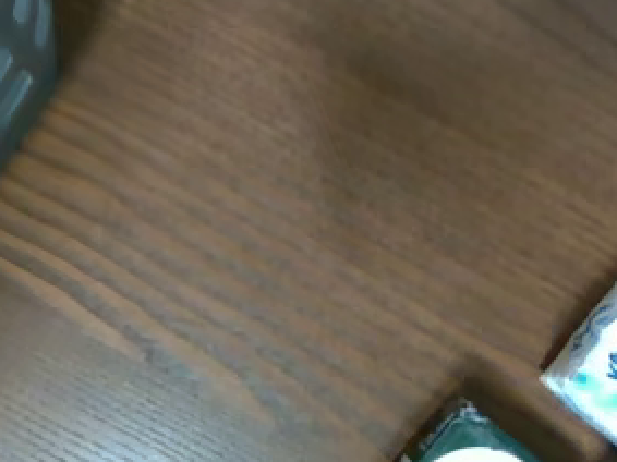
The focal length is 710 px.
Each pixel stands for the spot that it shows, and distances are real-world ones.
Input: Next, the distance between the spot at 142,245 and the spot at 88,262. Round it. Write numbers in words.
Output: two centimetres
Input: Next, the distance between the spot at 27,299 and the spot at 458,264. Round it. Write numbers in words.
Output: seventeen centimetres
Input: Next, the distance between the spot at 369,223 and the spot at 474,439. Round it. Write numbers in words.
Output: nine centimetres
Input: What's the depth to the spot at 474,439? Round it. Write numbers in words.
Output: twenty-six centimetres
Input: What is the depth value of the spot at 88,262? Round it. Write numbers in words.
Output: twenty-nine centimetres
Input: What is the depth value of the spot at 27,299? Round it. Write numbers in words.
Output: twenty-eight centimetres
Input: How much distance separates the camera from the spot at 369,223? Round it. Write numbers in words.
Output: twenty-nine centimetres
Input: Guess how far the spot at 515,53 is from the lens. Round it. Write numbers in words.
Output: thirty centimetres
